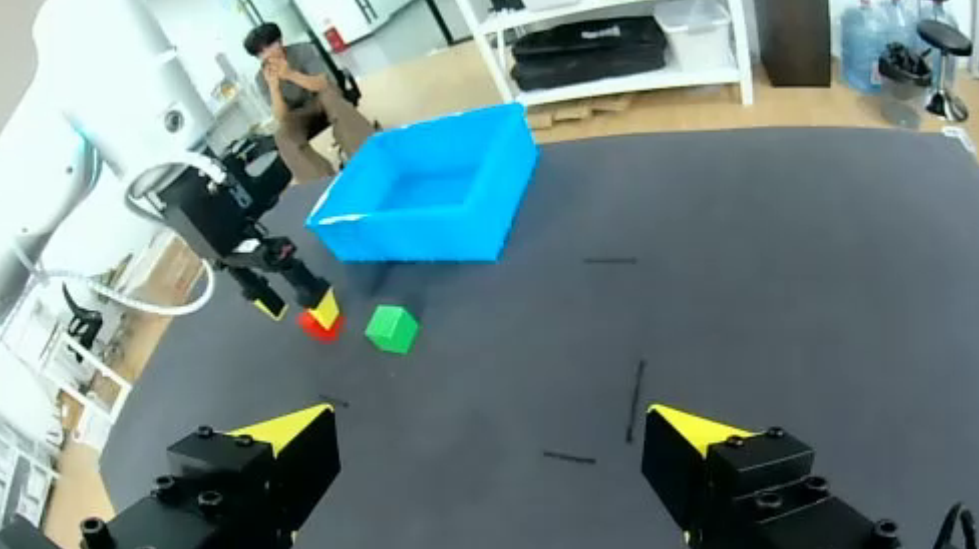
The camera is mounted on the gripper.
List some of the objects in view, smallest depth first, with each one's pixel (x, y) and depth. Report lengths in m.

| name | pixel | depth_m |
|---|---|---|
| green cube | [392, 329] | 0.350 |
| blue plastic bin | [448, 189] | 0.501 |
| white metal shelf | [671, 77] | 1.567 |
| black bag | [588, 51] | 1.665 |

